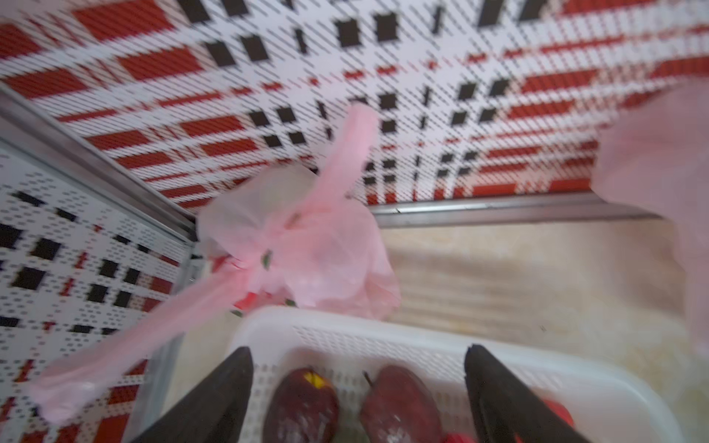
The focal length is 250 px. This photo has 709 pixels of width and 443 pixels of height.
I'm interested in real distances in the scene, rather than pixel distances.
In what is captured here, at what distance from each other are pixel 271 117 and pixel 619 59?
330 millimetres

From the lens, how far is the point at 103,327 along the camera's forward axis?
0.32 m

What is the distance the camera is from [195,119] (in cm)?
26.6

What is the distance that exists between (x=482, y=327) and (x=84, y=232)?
0.50m

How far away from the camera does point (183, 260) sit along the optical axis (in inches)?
16.61

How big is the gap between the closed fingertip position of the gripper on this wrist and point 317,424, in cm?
18.4

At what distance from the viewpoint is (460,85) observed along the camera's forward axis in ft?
0.79

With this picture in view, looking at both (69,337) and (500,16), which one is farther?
(69,337)

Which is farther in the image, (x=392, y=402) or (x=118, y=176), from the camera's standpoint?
(x=118, y=176)

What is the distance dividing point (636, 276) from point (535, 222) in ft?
0.38

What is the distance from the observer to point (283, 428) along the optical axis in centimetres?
22.7

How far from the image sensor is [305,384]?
0.24 m

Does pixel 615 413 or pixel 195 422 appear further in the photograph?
pixel 615 413

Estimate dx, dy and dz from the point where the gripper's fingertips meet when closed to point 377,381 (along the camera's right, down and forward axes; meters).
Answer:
(0.020, 0.096, 0.144)

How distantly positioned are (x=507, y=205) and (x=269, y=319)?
0.35 m

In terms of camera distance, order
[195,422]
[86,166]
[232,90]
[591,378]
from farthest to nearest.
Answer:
[86,166], [232,90], [591,378], [195,422]

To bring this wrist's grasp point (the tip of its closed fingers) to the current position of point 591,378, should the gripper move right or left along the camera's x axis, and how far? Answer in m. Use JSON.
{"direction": "right", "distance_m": 0.181}

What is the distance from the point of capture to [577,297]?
0.984ft

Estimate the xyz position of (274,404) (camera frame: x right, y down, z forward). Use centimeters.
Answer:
(-7.7, 16.5, 23.5)

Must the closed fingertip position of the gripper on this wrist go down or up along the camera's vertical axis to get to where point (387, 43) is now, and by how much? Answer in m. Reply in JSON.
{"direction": "up", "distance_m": 0.186}

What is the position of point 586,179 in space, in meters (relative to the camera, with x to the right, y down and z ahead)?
(0.338, -0.054, 0.363)

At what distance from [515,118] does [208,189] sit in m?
0.41

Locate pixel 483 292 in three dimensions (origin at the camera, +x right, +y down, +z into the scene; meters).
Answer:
(0.163, 0.088, 0.317)

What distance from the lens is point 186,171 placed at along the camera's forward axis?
0.34m

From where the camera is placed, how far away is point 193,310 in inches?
8.42

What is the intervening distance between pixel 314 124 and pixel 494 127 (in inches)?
8.02

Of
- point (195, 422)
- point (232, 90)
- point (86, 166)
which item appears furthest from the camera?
point (86, 166)
